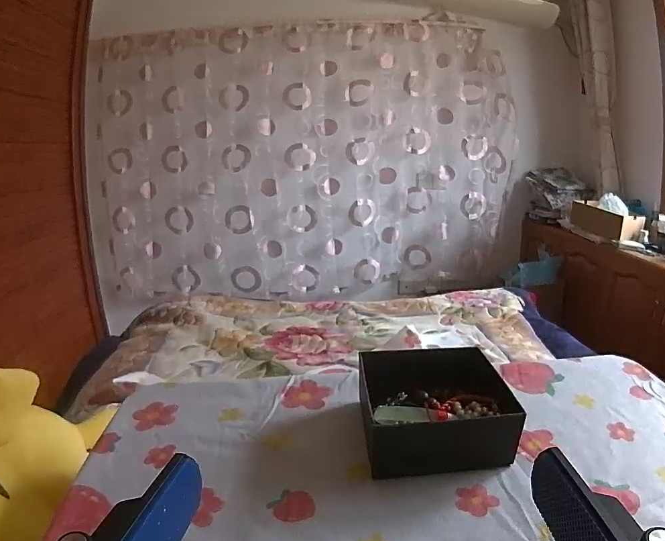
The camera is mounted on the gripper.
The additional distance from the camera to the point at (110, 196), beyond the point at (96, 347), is 2.8 ft.
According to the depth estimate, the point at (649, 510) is 0.7 ft from the camera.
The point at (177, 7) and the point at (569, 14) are 7.3 ft apart.
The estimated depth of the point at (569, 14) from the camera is 6.1 ft.
